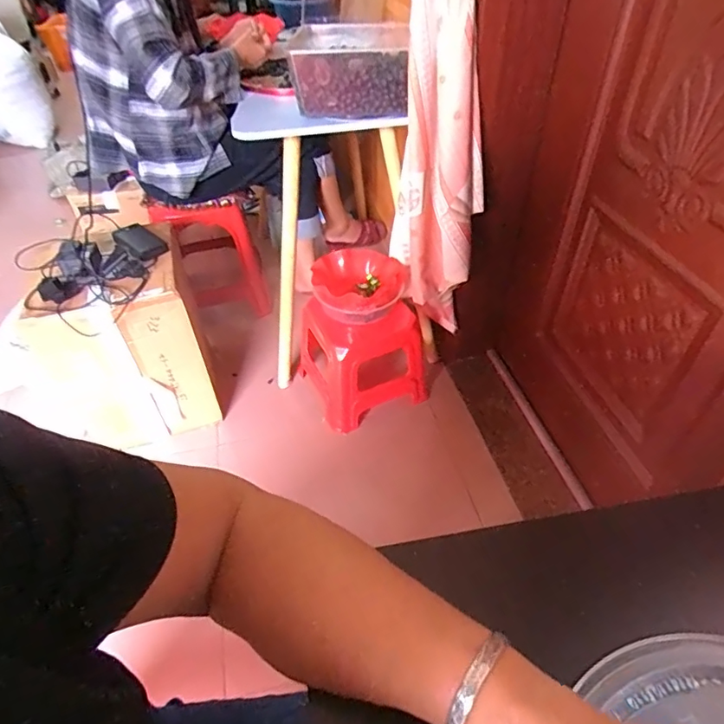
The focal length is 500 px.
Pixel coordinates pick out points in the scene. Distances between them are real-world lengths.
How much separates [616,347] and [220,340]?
49.52 inches

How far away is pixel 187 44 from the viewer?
3.882 feet

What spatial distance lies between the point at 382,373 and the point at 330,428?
0.693 ft

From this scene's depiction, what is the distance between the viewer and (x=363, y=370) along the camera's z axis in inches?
52.71

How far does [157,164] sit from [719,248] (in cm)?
127.3

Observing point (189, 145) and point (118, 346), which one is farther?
point (189, 145)

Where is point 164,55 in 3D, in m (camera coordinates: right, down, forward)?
(-0.448, -0.697, 1.148)

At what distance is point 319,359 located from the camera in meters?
1.594

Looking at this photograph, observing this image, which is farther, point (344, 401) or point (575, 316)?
point (344, 401)

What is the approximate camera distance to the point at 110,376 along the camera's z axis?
122.7cm

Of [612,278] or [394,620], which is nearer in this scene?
[394,620]

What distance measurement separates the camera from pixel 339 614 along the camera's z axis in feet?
0.912

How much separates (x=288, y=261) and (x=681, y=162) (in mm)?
892

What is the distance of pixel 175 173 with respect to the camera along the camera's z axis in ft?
4.402

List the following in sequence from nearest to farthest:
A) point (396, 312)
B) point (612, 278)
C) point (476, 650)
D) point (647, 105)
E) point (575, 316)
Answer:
point (476, 650), point (647, 105), point (612, 278), point (575, 316), point (396, 312)

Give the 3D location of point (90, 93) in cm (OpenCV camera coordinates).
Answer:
(-68.9, -68.0, 128.0)

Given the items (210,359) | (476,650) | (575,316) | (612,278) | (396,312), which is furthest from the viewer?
(210,359)

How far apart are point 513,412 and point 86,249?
1164 mm

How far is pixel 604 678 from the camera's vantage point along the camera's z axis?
0.298m

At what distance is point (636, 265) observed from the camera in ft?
3.129

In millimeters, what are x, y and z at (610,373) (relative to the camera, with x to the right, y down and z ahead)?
(533, 25, 1084)

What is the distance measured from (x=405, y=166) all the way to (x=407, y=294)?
32.5 cm

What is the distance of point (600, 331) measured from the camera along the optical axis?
42.48 inches
